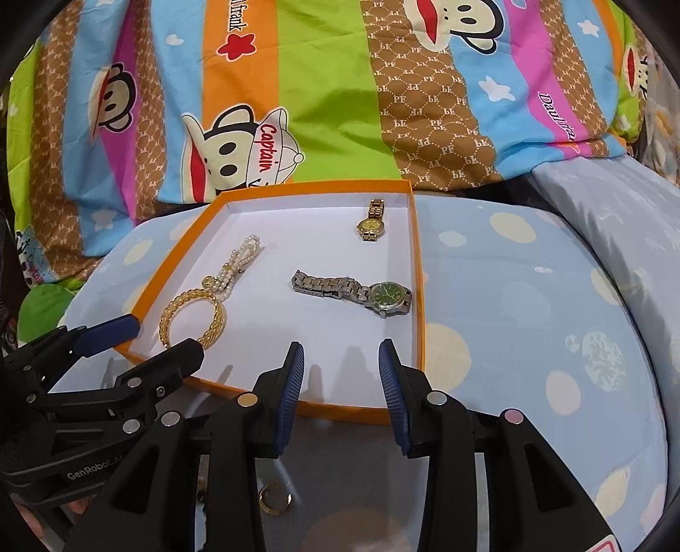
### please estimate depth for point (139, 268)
24.7 cm

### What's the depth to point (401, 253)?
20.8 cm

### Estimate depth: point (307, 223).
25.2 cm

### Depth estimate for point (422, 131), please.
29.9 cm

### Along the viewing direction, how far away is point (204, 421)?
7.0 cm

